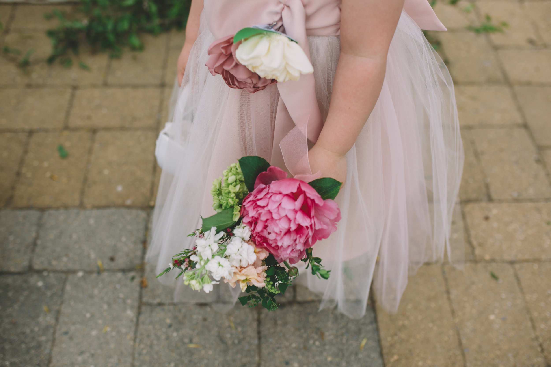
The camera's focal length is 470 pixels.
the cream rose at (274, 57) longest visible dimension - 8.1 cm
viewer distance to the bouquet of flowers at (259, 232) - 51.1 cm
range to the cream rose at (274, 57) - 47.8 cm
